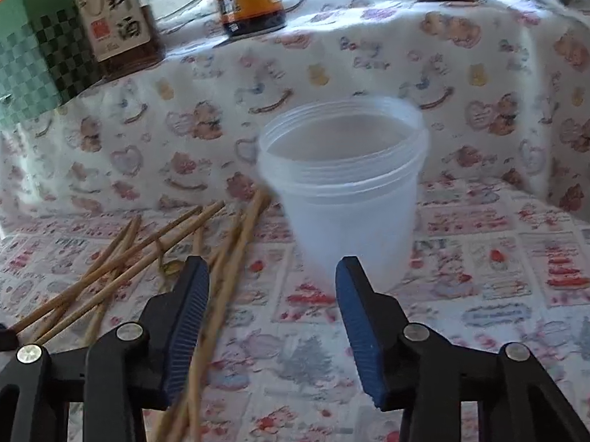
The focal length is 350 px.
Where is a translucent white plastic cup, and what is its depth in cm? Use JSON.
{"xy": [342, 164], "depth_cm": 15.6}
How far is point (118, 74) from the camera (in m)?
0.308
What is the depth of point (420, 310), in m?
0.187
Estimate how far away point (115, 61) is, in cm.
30.3
